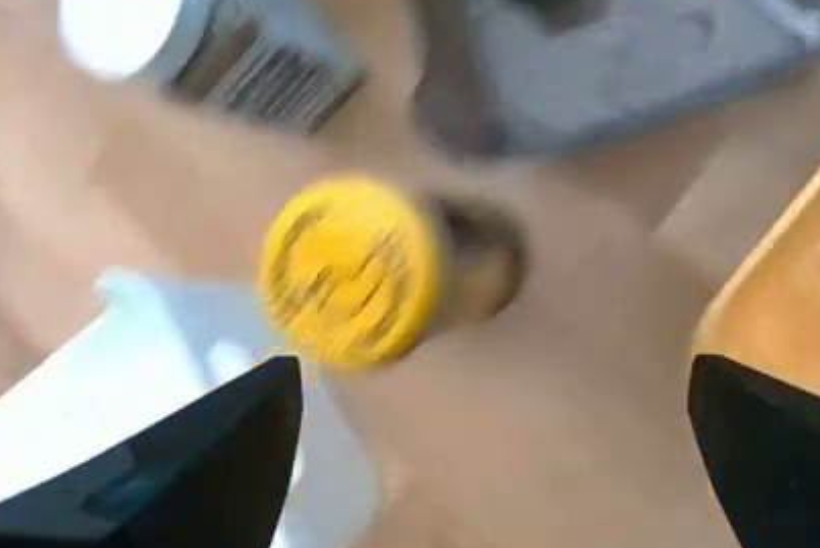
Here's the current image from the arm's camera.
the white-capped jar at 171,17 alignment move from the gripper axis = left 8.9 centimetres, then up 5.9 centimetres
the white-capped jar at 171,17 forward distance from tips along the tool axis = 10.4 centimetres
